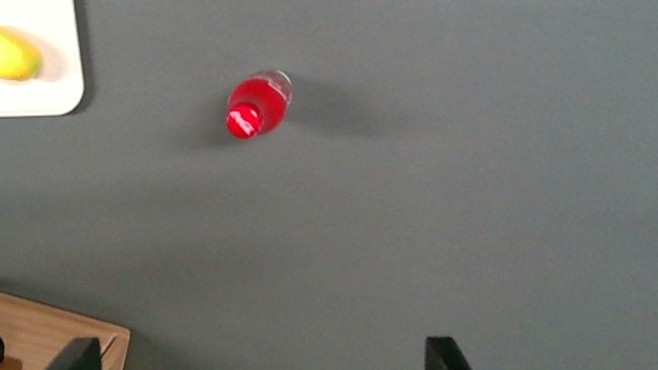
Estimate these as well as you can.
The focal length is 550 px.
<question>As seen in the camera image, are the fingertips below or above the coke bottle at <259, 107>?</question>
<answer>below</answer>
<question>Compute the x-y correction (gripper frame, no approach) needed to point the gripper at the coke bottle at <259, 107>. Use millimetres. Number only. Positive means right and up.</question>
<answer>(-18, 56)</answer>
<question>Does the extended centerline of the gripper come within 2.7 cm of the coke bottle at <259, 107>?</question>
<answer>no</answer>
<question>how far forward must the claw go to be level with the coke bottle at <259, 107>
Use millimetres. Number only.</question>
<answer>294</answer>
